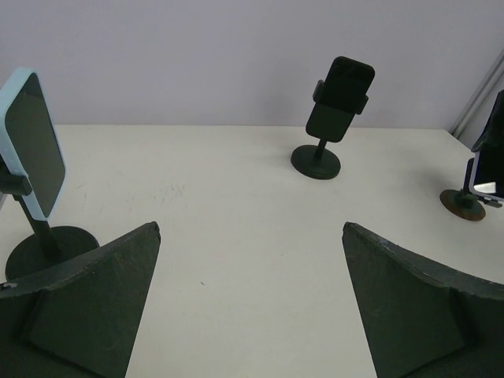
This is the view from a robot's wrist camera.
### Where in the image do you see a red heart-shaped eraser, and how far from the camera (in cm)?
red heart-shaped eraser not visible

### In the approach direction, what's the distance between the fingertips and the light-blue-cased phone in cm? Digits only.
13.1

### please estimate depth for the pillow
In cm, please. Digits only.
pillow not found

